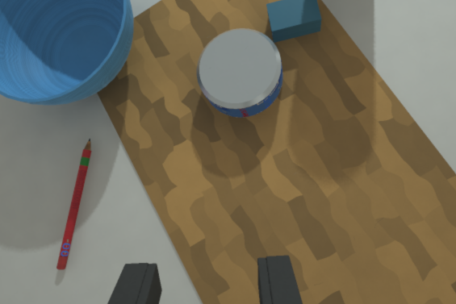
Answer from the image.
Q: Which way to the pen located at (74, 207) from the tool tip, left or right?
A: Left, I think.
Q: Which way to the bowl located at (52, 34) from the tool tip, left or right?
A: Left, I think.
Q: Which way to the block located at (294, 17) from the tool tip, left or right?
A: Right, I think.
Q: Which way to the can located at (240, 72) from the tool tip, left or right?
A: Right, I think.
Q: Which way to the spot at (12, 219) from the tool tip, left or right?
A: Left, I think.
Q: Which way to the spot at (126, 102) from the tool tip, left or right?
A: Left, I think.
